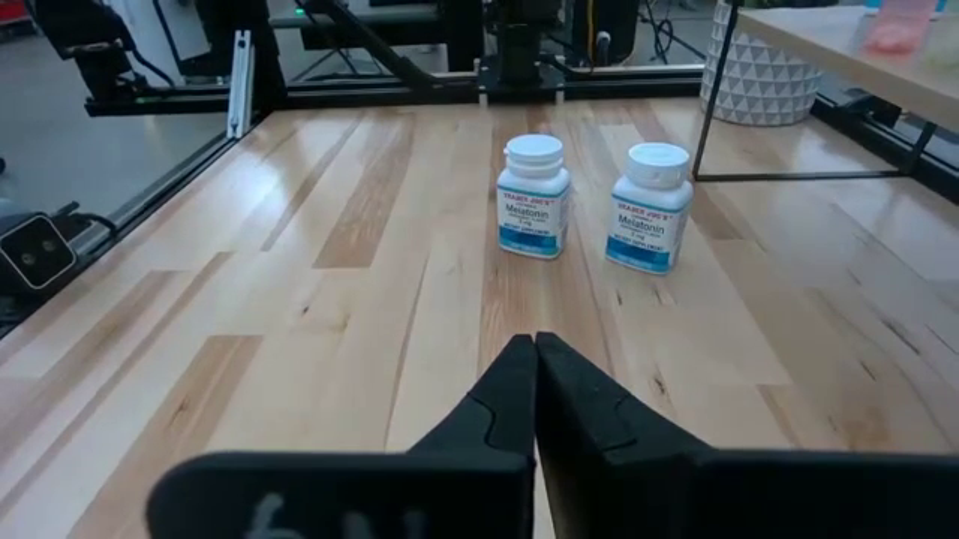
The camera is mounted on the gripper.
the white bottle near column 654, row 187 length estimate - 3 inches
